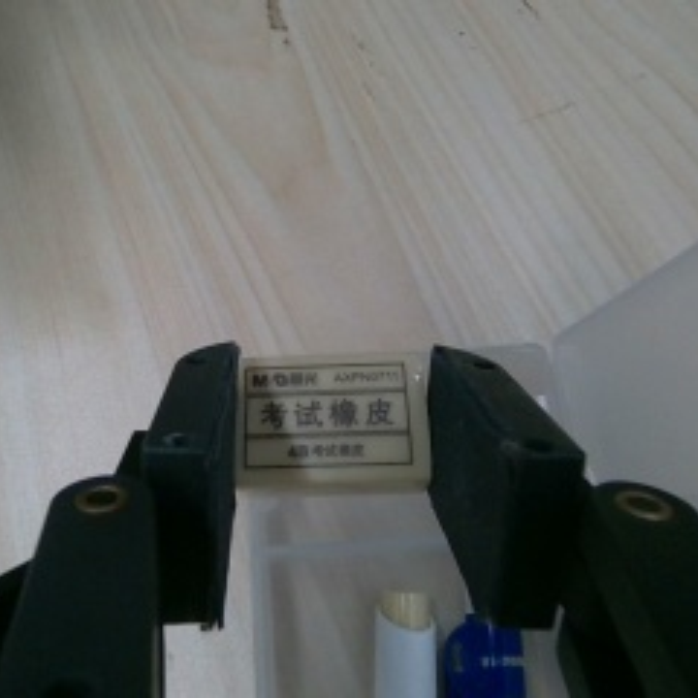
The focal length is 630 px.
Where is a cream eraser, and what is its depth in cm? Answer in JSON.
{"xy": [330, 417], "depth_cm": 9.5}
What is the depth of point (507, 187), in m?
0.189
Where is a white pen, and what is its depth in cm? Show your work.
Location: (411, 641)
Edge pixels: (376, 644), (437, 644)
Size in pixels = 437 - 376 = 61 px
Physical size: about 1.3 cm
Distance from the camera = focal length * physical size / size in pixels = 630 * 1.3 / 61 = 13.4 cm
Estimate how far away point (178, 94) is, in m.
0.213
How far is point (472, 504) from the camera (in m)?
0.078
